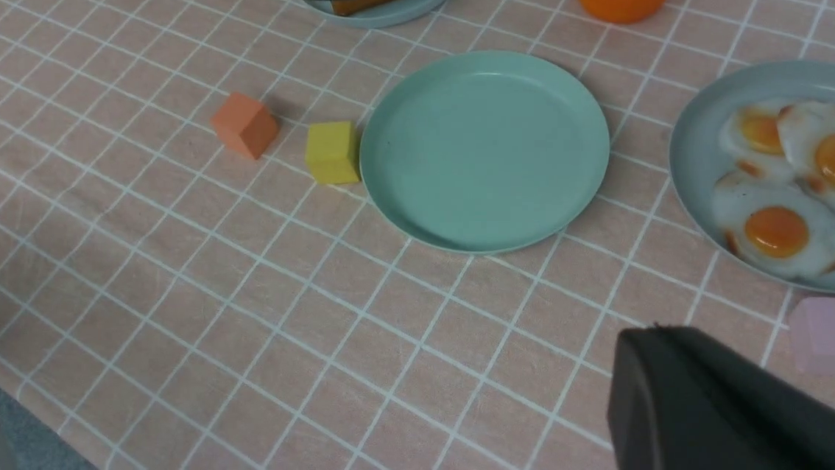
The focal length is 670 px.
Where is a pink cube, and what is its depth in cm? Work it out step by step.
Location: (820, 317)
Opposite edges: (820, 297), (820, 373)
Apparent span = 373 - 297 = 76 px
Actual span: about 4.5 cm
Distance = focal length * actual span / apparent span = 670 * 4.5 / 76 = 39.7 cm
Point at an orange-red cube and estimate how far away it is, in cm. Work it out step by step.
Location: (244, 124)
Opposite edges: (222, 107), (268, 144)
Apparent span = sqrt((268 - 222)^2 + (144 - 107)^2) = 59 px
Actual span: about 4.7 cm
Distance = focal length * actual span / apparent span = 670 * 4.7 / 59 = 53.4 cm
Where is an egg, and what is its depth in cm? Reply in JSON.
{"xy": [784, 236], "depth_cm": 43.9}
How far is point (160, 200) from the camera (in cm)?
55.7
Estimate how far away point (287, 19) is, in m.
0.64
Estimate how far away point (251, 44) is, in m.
0.63
